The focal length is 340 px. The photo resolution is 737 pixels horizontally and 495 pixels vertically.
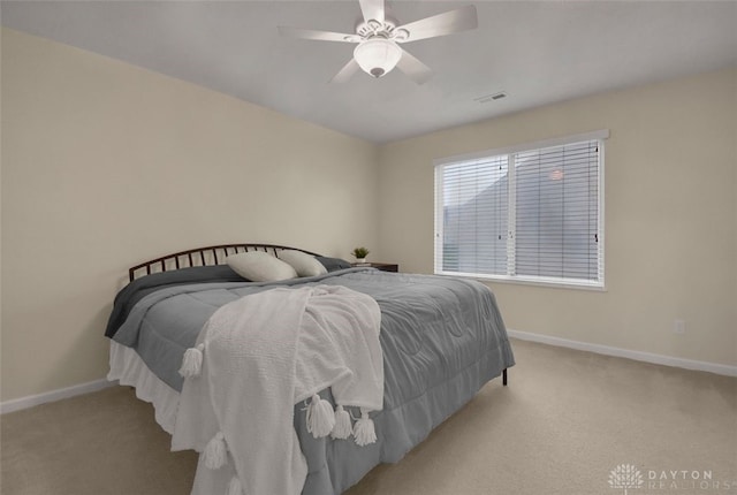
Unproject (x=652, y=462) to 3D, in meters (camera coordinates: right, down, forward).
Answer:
(1.44, 1.09, 1.73)

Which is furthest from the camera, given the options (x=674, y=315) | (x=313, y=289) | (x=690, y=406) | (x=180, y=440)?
(x=674, y=315)

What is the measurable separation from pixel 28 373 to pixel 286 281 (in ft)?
6.08

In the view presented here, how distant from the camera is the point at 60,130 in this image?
248 centimetres

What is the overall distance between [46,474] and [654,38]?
4.50m

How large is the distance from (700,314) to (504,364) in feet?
6.37

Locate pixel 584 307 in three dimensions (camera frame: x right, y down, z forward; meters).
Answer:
(2.22, 0.62, 3.51)

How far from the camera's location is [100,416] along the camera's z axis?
87.8 inches

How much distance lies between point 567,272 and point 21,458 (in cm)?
447

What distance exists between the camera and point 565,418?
2158 mm

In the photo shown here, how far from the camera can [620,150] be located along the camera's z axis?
10.8 ft

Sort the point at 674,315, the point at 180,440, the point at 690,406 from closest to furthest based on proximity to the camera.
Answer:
1. the point at 180,440
2. the point at 690,406
3. the point at 674,315

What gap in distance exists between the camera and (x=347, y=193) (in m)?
4.71

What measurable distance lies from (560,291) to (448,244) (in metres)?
1.45

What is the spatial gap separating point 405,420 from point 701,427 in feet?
6.20

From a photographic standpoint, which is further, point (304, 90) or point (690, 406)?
point (304, 90)

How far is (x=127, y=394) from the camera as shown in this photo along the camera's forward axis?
258cm

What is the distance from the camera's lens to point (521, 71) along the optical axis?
9.50ft

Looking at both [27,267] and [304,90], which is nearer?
[27,267]

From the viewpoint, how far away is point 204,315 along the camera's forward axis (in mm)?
1615

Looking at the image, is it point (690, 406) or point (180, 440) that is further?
point (690, 406)

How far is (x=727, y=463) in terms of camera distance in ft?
5.65

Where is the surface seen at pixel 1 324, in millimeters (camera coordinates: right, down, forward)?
(-2457, 513, 2285)
